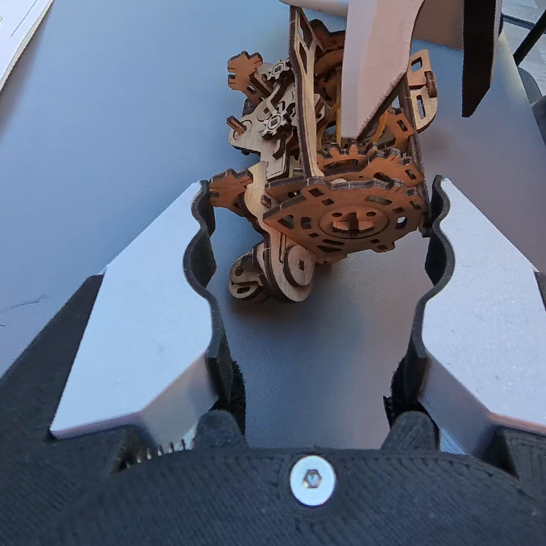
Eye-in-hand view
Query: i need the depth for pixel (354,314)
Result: 6.7 inches
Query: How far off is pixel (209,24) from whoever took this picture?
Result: 8.6 inches
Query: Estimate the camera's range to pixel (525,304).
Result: 3.0 inches
